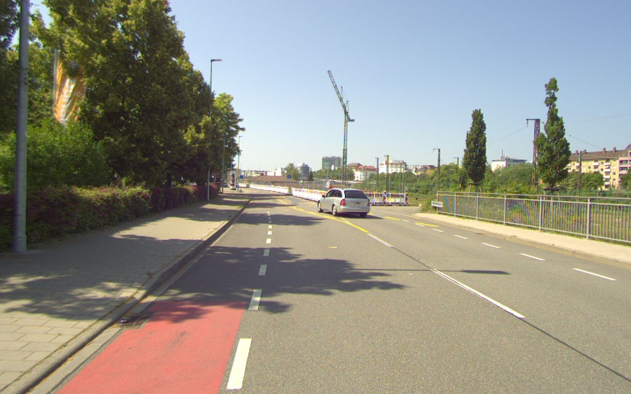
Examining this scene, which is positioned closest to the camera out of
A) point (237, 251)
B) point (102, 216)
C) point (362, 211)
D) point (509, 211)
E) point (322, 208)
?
point (237, 251)

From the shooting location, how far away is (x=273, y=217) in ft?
58.9

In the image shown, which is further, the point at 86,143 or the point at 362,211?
the point at 362,211

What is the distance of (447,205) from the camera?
24.7m

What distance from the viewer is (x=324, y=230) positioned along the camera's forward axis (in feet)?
45.4

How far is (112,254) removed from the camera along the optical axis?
746cm

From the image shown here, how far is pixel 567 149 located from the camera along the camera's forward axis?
18.8 meters

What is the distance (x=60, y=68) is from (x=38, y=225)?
9.82 meters

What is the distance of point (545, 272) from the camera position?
8096 millimetres

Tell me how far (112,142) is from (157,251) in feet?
31.4

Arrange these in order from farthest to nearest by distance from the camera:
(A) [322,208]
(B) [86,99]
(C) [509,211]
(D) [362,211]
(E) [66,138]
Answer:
(A) [322,208] → (D) [362,211] → (C) [509,211] → (B) [86,99] → (E) [66,138]

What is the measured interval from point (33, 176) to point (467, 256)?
1264cm

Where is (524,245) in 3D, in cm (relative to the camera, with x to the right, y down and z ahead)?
(583, 130, 1212)

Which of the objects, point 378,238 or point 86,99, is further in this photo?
point 86,99

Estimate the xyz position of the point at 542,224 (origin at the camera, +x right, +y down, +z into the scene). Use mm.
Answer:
(8541, 964, 16369)

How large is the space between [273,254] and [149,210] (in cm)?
955

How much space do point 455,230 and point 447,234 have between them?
1738mm

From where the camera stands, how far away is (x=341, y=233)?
13004 mm

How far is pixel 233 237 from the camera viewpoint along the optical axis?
11.6 metres

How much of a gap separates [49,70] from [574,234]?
20317mm

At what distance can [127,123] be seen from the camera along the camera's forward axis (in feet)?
59.0

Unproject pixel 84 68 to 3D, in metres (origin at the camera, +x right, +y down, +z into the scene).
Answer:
(-8.36, -4.48, 15.08)

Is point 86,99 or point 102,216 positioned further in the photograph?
point 86,99
